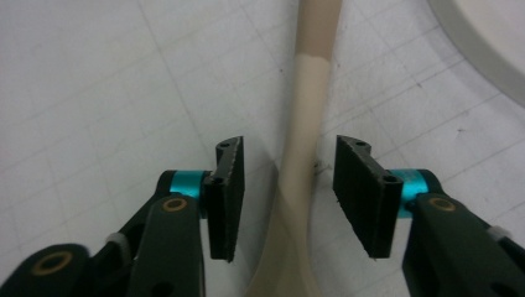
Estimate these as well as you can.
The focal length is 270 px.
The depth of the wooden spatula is 10.1 centimetres.
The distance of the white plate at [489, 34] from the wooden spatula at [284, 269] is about 12.3 centimetres.
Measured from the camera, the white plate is 10.6 centimetres away.
